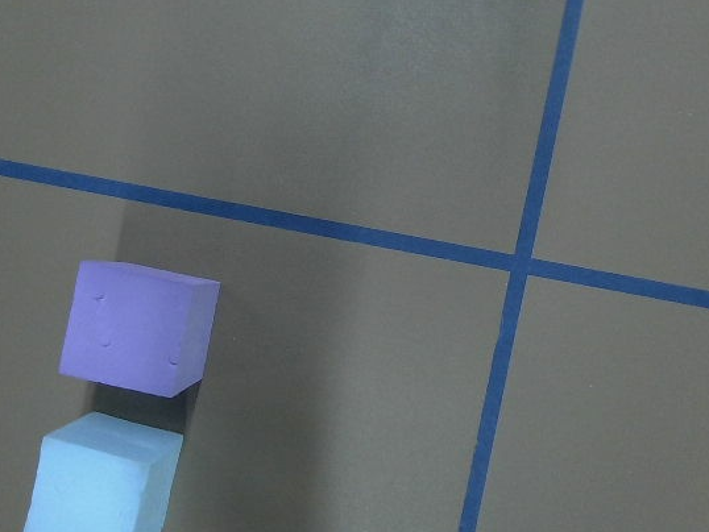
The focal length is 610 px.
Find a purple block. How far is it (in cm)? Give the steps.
Position in the image: (139, 324)
Endpoints: (70, 314), (208, 342)
Size in pixels = √((208 − 70)² + (342 − 314)²) = 141 px
Real size ≈ 7.8 cm
Depth = focal length × real size / size in pixels = 610 × 7.8 / 141 = 33.7 cm
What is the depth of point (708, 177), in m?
0.351
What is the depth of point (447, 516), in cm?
36.3
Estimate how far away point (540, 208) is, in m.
0.358
